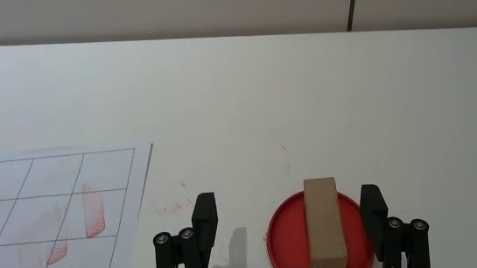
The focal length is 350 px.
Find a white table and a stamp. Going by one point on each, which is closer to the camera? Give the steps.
White table: pixel (455, 110), depth ≈ 28.0 cm
Stamp: pixel (322, 222), depth ≈ 19.4 cm
Comparison: 19.4 < 28.0
Closer to the camera: stamp
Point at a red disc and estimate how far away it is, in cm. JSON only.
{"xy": [285, 240], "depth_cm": 21.5}
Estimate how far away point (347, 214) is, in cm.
21.8
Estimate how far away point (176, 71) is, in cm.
31.4
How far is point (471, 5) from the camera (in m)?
0.320
